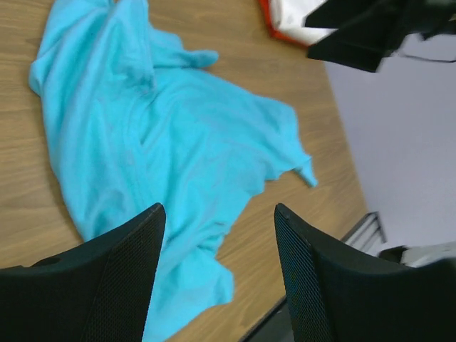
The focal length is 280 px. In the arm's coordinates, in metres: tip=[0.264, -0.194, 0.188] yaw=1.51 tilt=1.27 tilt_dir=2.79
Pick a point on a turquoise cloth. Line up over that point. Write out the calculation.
Turquoise cloth: at (146, 130)
Going straight down, the gripper lands at: (104, 230)
Offset right in the picture ~ 0.034 m
Offset up in the picture ~ 0.120 m
Picture right, in the arm's axes = (cos(yaw), sin(yaw)) = (cos(1.51), sin(1.51)) = (0.061, 0.998)
Picture up, in the arm's axes = (-sin(yaw), cos(yaw)) = (-0.998, 0.061)
Move = offset right * picture right + offset up * picture up = 0.034 * (0.061, 0.998) + 0.120 * (-0.998, 0.061) = (-0.118, 0.041) m
Target = tip + move = (0.264, -0.194) + (-0.118, 0.041) = (0.146, -0.153) m
Distance to move = sqrt((-0.118)**2 + 0.041**2) = 0.125 m
Already lined up (within 0.02 m)? 0.125 >= 0.02, so no
